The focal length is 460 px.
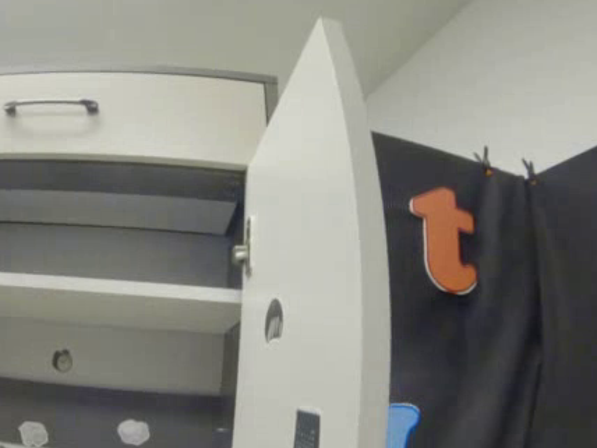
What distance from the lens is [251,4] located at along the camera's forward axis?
146.6 cm

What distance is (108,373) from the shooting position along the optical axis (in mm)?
635

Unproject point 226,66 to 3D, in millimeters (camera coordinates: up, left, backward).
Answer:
(753, 251, -1759)

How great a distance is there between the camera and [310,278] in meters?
0.256

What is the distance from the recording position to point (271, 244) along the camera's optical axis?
0.359 m

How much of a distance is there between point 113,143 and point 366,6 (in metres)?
1.415

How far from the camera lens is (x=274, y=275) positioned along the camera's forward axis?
13.11 inches

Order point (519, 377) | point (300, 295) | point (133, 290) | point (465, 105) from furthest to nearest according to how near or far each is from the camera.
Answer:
point (465, 105)
point (519, 377)
point (133, 290)
point (300, 295)

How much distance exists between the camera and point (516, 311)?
0.889 meters

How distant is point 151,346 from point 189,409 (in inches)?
5.32

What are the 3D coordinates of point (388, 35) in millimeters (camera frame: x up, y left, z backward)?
(857, -404, -1645)

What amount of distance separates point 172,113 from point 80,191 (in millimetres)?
171

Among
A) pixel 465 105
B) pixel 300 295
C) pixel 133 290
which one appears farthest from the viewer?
pixel 465 105

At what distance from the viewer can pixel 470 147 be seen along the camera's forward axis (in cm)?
134.0

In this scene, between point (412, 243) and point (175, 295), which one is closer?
point (175, 295)

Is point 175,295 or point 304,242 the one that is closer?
point 304,242

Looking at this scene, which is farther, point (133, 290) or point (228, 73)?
point (228, 73)

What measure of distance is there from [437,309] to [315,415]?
71.3cm

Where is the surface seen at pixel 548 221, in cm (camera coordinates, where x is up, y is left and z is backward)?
(4.3, -60.4, -96.2)

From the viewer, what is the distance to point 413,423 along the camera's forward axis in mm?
771

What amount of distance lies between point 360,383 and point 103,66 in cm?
54.2

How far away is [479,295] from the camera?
0.892 meters

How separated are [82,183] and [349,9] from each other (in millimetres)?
1424
